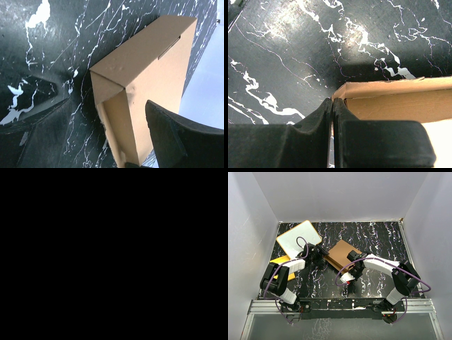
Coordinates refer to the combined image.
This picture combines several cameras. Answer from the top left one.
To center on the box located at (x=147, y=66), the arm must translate right.
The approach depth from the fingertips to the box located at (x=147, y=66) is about 3.3 centimetres.
